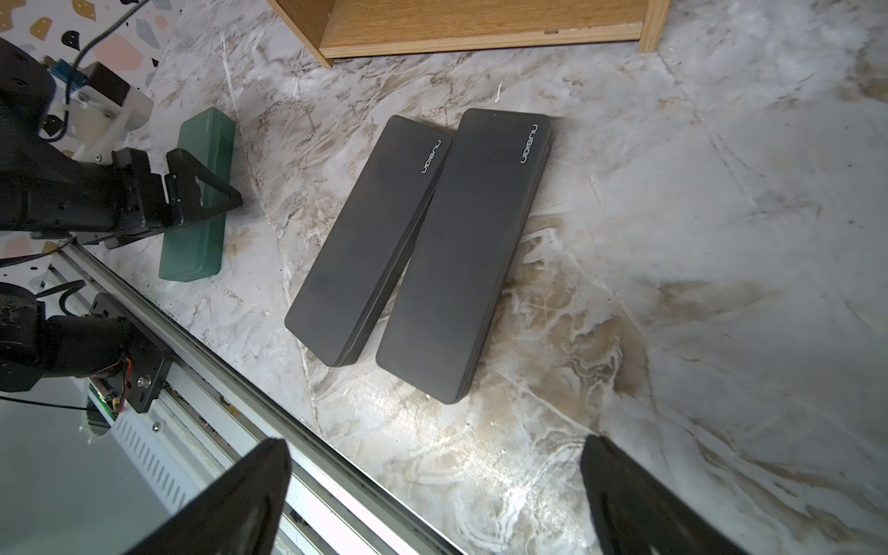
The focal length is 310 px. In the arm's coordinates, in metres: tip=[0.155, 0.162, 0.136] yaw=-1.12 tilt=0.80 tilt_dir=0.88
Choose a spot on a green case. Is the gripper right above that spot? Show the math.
Green case: pixel (192, 245)
Spot straight below the gripper: (516, 403)
Gap right in the image ≈ -0.340 m
Gap up in the image ≈ 0.140 m
Image right, in the arm's axes = (cos(yaw), sin(yaw)) = (cos(-1.12), sin(-1.12)) = (0.436, -0.900)
Image up, in the arm's axes = (-sin(yaw), cos(yaw)) = (0.900, 0.436)
Move = gap right × image right + gap up × image up = -0.340 × (0.436, -0.900) + 0.140 × (0.900, 0.436) = (-0.022, 0.367) m
Target = tip + move = (0.155, 0.162) + (-0.022, 0.367) = (0.133, 0.529) m
Distance to move = √((-0.022)² + 0.367²) = 0.368 m
Lined up (within 0.02 m)? 0.368 ≥ 0.02, so no
